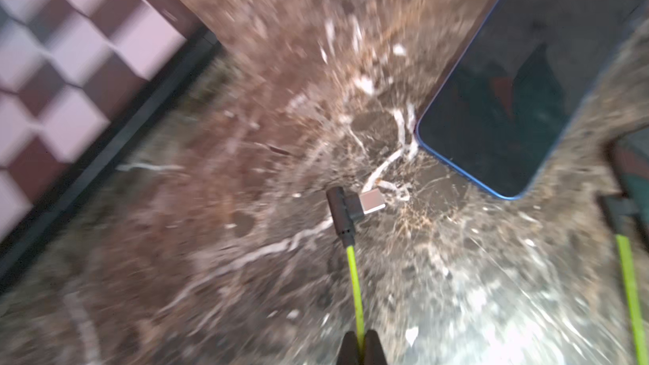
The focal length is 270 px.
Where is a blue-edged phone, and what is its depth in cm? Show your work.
Position in the image: (523, 85)
Endpoints: (478, 29), (582, 99)
Span in pixels = sqrt((582 - 478)^2 + (99 - 29)^2) = 125 px
True span: about 7.0 cm
Distance = focal length * true span / span in pixels = 270 * 7.0 / 125 = 15.1 cm
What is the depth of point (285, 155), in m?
0.17
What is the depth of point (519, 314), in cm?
14.7
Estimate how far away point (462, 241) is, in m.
0.15
